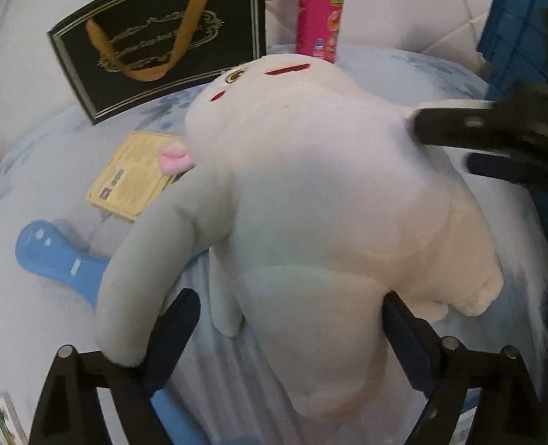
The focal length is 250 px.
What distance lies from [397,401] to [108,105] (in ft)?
1.548

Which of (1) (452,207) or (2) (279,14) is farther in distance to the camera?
(2) (279,14)

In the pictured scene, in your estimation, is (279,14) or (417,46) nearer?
(279,14)

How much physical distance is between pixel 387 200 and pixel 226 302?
127 mm

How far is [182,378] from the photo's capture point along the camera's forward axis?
0.479 feet

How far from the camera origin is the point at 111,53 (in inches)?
7.77

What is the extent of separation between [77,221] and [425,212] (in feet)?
1.004

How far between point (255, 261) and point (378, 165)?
67 millimetres

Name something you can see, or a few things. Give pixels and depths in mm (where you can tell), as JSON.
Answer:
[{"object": "small picture card", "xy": [4, 426]}, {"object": "gold ribbon handle", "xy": [184, 39], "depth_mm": 219}, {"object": "pink cylindrical crisp can", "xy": [321, 8]}, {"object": "white plush rabbit toy", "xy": [327, 203], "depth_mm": 97}, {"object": "dark blue plastic crate", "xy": [526, 43]}, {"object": "flat yellow packet", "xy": [136, 179], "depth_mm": 214}]

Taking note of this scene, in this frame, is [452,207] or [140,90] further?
[140,90]

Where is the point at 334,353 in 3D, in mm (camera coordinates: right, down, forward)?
(27, 59, 97)

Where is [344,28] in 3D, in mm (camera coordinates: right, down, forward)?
(136, -392, 364)

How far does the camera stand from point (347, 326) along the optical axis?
3.79 inches

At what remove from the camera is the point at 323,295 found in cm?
9.7

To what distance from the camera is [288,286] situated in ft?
0.327

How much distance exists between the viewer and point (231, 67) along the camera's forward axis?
0.292 metres

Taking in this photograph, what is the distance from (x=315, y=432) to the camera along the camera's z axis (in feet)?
0.414

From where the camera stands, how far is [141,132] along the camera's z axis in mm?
243
